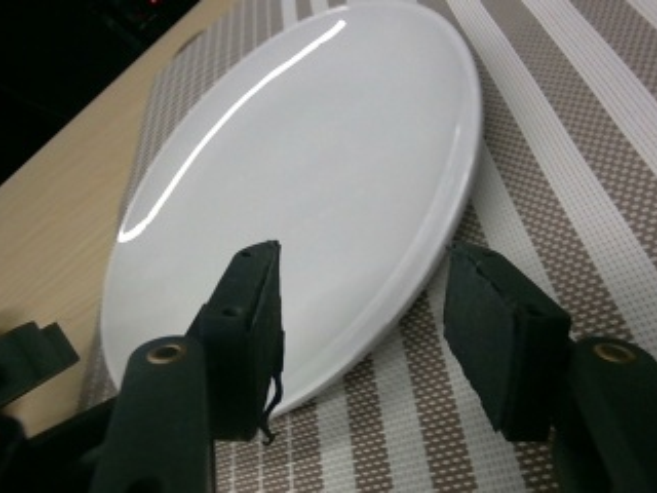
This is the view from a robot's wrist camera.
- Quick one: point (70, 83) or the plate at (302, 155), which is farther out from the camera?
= point (70, 83)
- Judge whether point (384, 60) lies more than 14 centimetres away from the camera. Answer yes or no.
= Yes
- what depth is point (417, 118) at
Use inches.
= 6.5
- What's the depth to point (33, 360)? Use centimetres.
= 17.6
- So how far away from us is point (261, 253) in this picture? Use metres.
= 0.091
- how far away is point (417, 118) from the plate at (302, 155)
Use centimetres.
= 5.8
